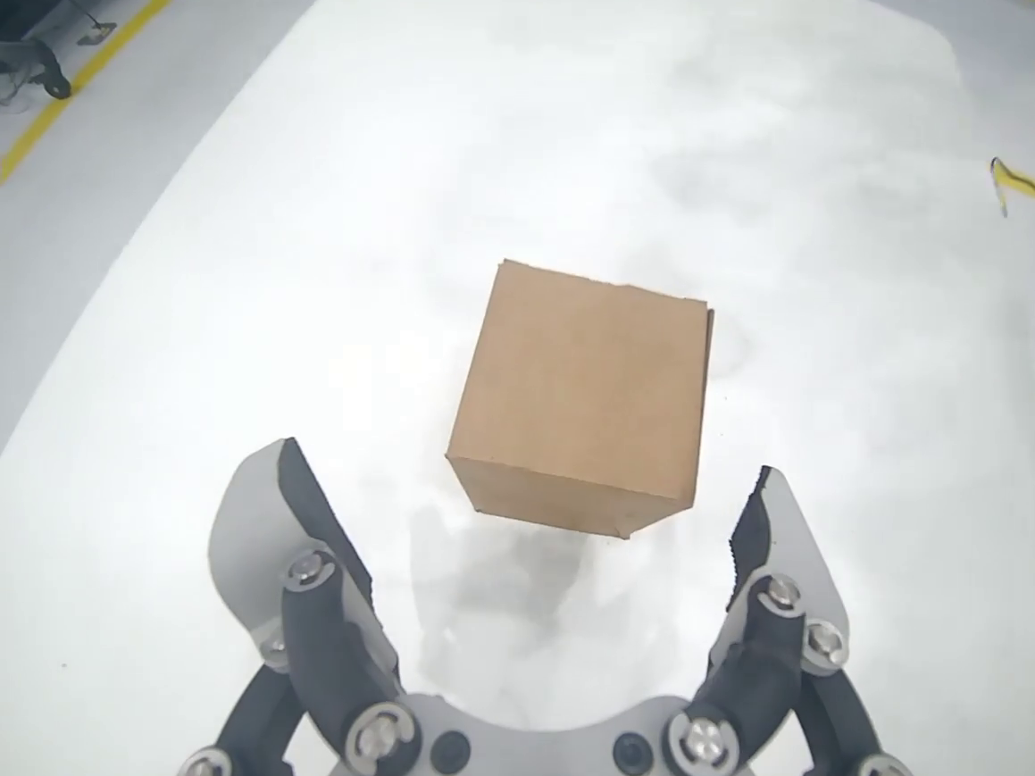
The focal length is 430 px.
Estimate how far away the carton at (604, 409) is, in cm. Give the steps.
True size ≈ 7.9 cm
Endpoints: (466, 380), (701, 430)
Size in the image = √((701 - 466)² + (430 - 380)²) = 240 px
Depth = focal length · true size / size in the image = 430 · 7.9 / 240 = 14.2 cm
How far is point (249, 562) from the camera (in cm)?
7.9
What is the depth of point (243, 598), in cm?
7.8
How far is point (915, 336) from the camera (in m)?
0.267
